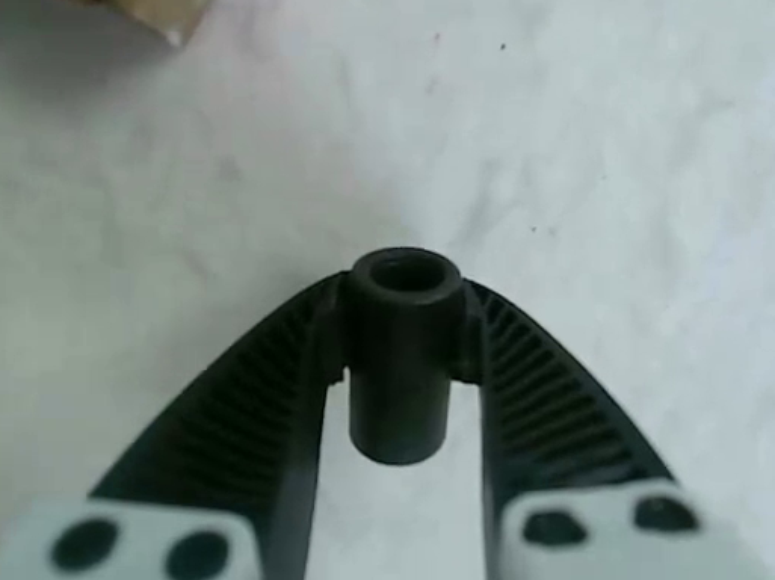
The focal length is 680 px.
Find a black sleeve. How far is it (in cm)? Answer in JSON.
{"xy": [399, 361], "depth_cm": 12.2}
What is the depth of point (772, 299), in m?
0.167
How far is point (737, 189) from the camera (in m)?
0.166
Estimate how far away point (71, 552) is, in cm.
7.3
